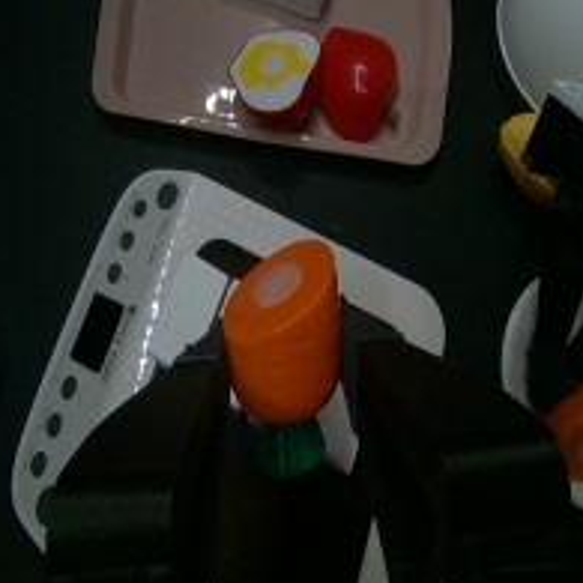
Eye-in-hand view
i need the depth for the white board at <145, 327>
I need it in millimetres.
220 millimetres

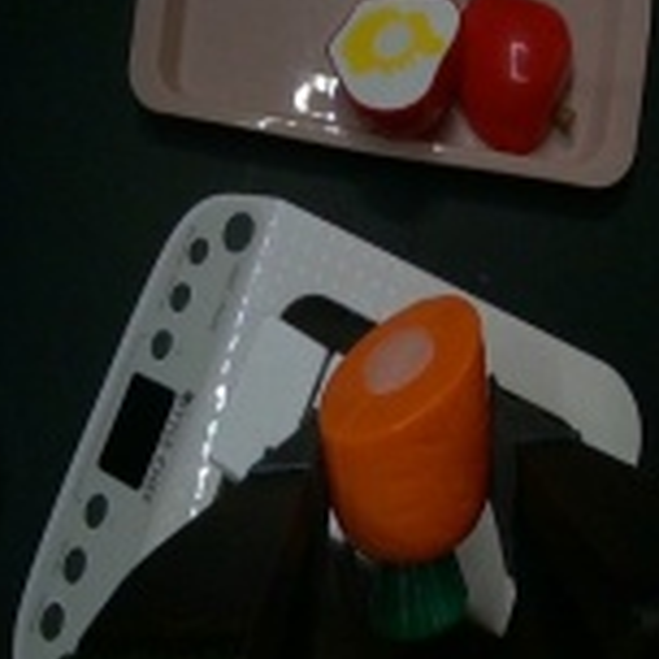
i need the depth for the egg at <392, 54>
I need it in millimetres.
262 millimetres

